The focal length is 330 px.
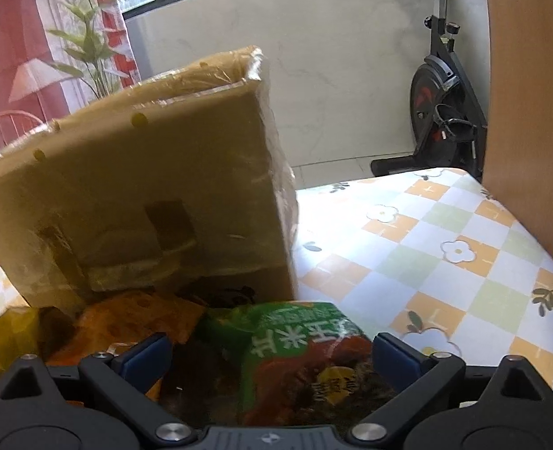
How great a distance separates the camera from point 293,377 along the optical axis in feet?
0.542

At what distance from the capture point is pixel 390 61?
1.386 meters

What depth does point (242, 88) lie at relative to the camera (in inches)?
6.80

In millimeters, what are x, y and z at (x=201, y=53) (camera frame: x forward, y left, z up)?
(1391, 345, 808)

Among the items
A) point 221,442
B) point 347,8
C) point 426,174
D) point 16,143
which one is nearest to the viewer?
point 221,442

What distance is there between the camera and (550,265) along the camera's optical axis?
0.922ft

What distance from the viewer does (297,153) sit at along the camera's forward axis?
1.664 m

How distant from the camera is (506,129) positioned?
1.247ft

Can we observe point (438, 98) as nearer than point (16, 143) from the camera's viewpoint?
No

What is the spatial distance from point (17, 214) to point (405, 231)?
399mm

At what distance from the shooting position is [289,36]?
1.348 metres

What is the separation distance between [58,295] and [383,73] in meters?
1.573

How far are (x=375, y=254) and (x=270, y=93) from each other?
4.361 feet

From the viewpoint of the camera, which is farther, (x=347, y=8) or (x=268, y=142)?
(x=347, y=8)

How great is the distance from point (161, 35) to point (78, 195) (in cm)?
149.1

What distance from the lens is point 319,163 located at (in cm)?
169.2

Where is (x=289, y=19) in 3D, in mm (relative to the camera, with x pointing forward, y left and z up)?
(1308, -62, 933)

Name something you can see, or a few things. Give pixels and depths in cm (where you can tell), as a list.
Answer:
- exercise bike [443,105]: 85.0 cm
- pale wall [340,91]: 148.4 cm
- wooden panel [549,114]
